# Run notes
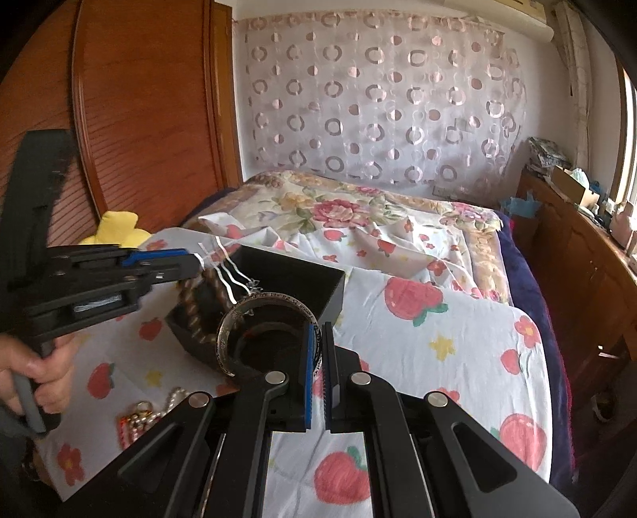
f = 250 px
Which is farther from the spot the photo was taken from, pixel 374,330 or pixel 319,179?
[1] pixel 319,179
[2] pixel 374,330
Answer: 1
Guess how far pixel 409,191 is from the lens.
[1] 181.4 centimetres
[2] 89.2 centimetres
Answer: 1
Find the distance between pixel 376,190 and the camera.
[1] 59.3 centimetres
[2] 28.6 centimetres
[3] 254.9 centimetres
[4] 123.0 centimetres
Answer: 4
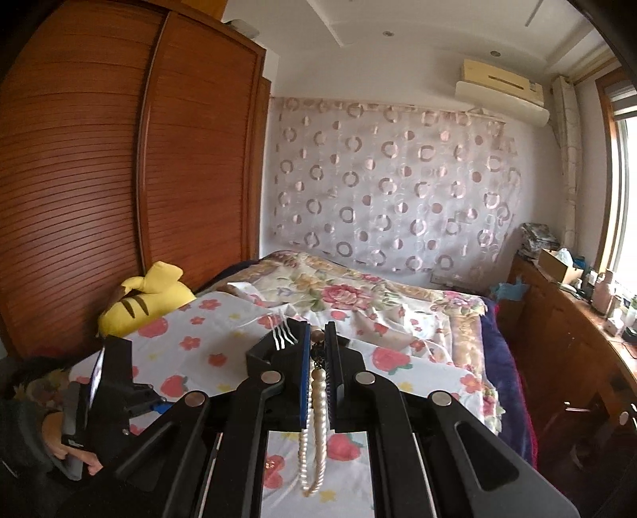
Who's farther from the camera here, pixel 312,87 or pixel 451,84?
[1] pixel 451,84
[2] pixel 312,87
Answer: 2
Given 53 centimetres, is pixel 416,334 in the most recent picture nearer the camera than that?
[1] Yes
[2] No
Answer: 2
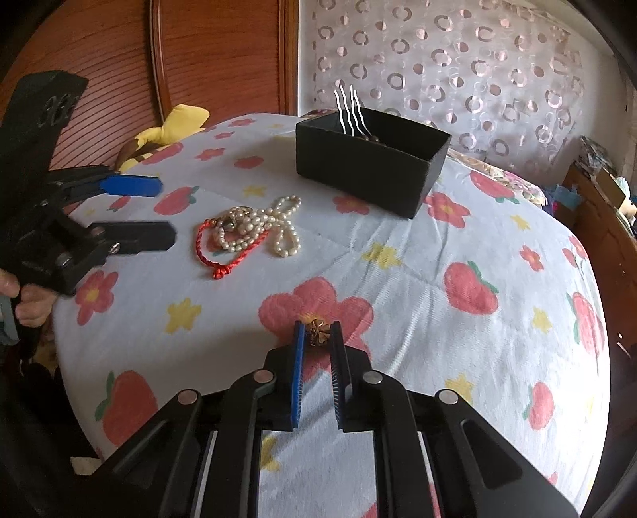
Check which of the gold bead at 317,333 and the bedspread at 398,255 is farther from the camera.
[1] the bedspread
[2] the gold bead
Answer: 1
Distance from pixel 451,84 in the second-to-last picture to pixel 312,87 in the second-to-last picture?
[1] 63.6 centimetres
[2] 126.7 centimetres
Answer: 2
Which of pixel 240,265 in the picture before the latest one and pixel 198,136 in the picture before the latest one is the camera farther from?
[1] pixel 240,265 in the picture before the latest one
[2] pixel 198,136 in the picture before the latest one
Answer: 1
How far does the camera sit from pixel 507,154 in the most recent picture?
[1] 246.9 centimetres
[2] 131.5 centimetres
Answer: 2
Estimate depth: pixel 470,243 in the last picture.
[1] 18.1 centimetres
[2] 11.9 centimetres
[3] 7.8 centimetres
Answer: 1
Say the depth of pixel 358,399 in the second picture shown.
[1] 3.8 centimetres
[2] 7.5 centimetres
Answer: 2
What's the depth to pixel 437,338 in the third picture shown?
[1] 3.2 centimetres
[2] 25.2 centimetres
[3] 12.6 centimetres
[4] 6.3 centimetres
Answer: 3
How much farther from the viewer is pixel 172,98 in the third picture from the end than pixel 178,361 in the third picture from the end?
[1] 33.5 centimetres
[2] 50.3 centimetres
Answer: 2
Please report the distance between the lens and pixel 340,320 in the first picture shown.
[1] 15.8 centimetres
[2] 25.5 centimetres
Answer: 2
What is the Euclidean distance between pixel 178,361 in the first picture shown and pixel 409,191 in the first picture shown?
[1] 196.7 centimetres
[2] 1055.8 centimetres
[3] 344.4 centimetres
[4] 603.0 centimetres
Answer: 1
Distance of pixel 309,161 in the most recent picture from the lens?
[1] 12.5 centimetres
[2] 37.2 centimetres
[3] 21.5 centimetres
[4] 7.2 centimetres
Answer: 3
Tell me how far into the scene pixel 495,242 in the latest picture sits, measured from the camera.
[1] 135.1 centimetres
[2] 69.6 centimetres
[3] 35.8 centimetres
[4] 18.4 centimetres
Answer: 4
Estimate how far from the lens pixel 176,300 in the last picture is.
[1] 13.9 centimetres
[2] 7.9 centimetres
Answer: 1
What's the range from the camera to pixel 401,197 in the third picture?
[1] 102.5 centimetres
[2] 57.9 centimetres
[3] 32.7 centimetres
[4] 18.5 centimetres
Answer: 4
